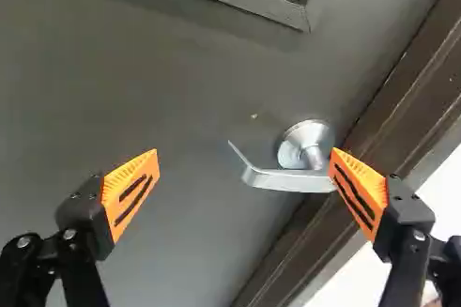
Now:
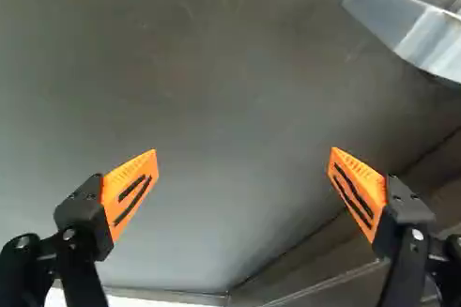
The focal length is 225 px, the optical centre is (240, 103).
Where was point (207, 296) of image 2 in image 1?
out of view
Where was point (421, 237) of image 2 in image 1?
on the gripper
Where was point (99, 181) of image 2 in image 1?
on the gripper
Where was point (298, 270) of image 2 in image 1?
[244, 292]
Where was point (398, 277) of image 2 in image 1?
on the gripper
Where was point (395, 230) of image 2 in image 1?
on the gripper
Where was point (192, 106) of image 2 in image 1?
hidden
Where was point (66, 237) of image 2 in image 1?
on the gripper
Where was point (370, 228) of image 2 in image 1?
on the gripper
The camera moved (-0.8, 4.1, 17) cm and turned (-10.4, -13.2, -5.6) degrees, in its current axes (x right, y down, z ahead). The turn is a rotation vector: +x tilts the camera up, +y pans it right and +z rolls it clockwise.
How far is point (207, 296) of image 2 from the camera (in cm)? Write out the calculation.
In image 1: out of view, so can't triangulate
Estimated depth: about 75.4 cm
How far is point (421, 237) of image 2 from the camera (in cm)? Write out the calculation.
In image 1: it moves with the camera, so can't triangulate
Estimated depth: about 10.2 cm
